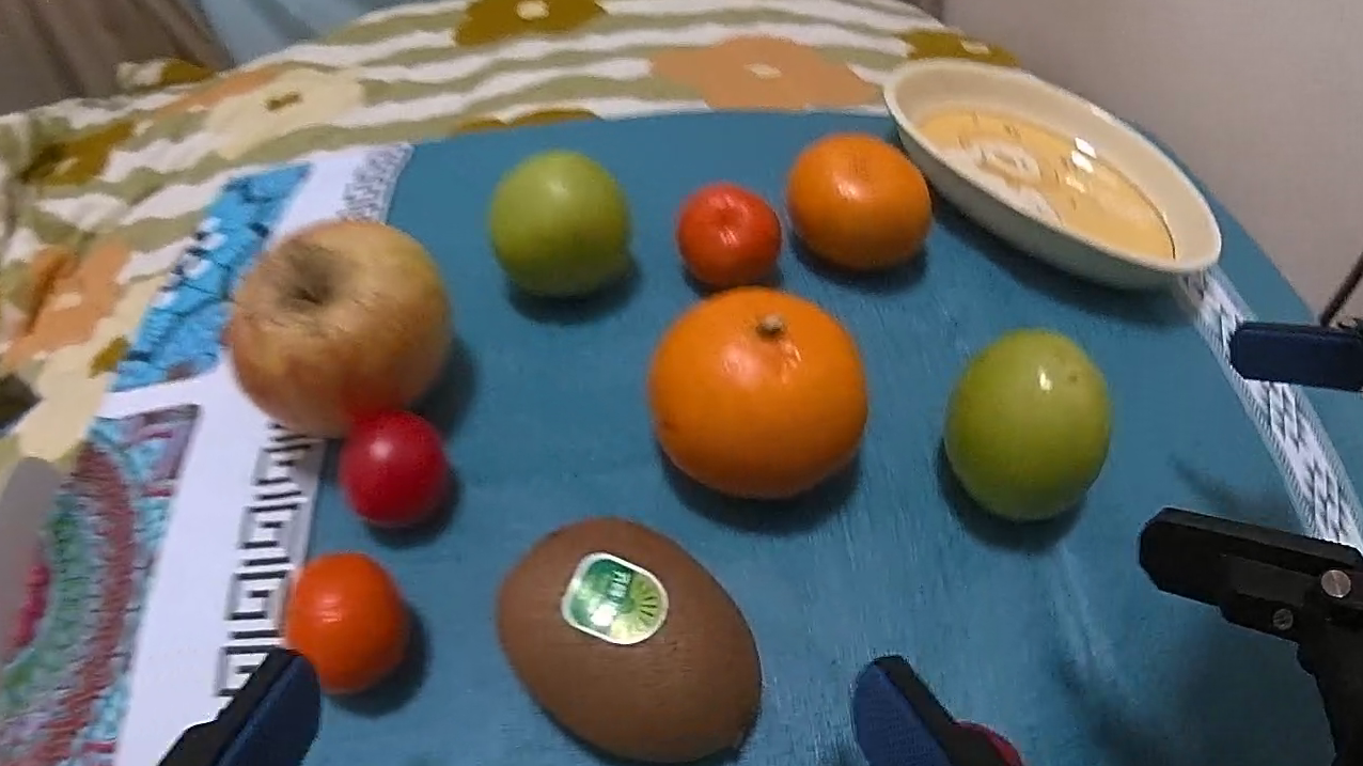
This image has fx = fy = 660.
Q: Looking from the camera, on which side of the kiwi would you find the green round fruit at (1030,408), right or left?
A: Right.
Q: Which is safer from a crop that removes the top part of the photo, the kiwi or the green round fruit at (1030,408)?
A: The kiwi.
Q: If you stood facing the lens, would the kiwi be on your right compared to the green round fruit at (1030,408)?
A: Yes.
